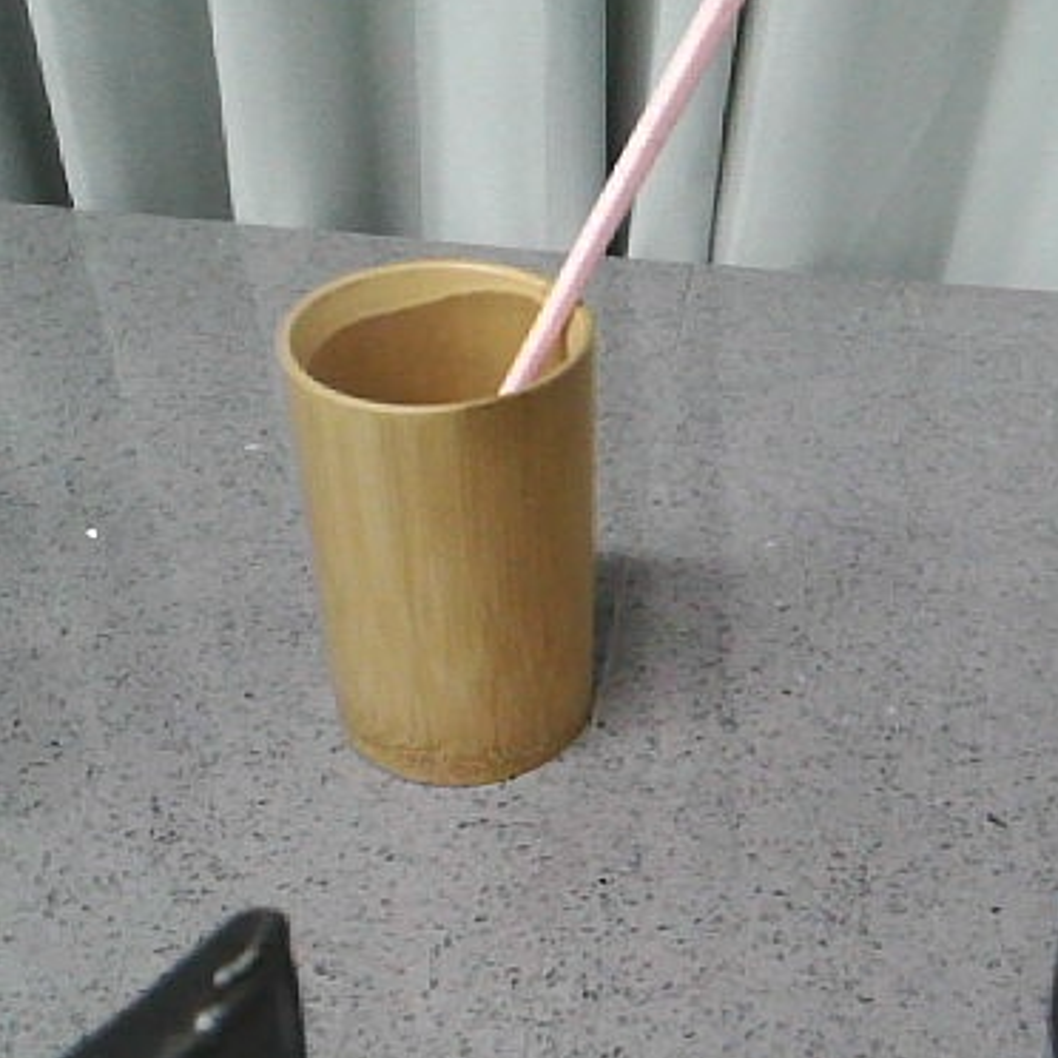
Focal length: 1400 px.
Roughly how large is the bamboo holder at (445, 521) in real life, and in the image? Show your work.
Real span ≈ 14.7 cm
Edges: (436, 263), (436, 780)
Span in the image = 780 − 263 = 517 px
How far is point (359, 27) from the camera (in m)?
0.67
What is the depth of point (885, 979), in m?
0.37
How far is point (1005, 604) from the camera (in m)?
0.49
